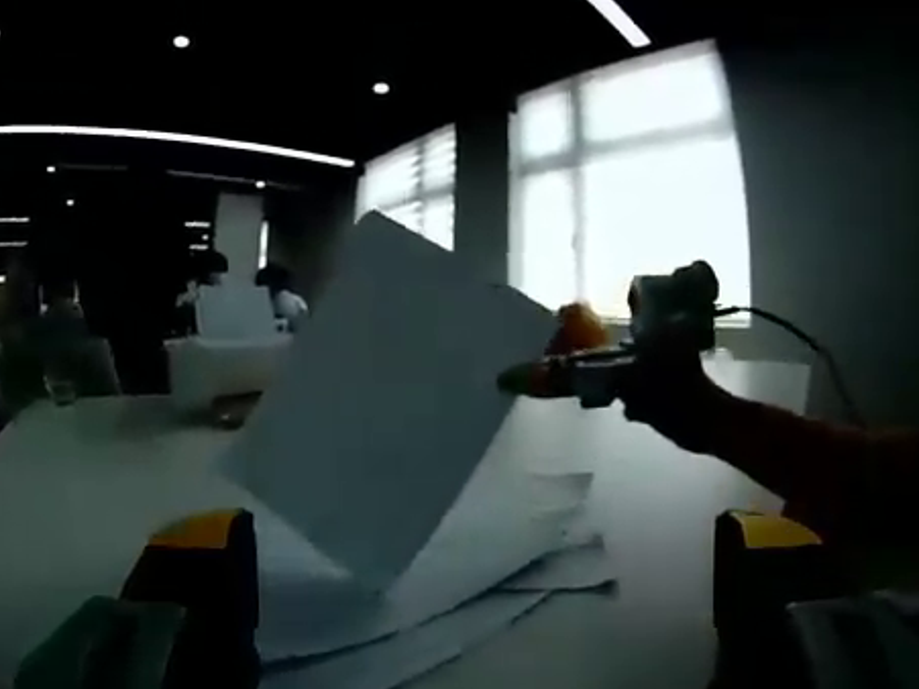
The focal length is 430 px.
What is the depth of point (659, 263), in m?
2.398
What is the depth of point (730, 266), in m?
2.055
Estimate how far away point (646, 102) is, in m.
2.364
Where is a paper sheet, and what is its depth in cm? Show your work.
Pixel: (390, 404)
Endpoints: (291, 353), (480, 459)
Apparent size = √((480 − 291)² + (459 − 353)²) = 217 px
Actual size ≈ 17.6 cm
Depth = focal length × actual size ÷ apparent size = 430 × 17.6 ÷ 217 = 34.9 cm
